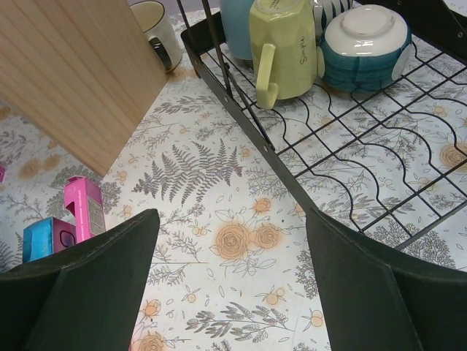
Operator: The yellow mug's position minus the fingertip position, in camera axes x right, y down, z forward, units of centimeters: what is it?
Robot: [5.2, -18.3, 15.3]
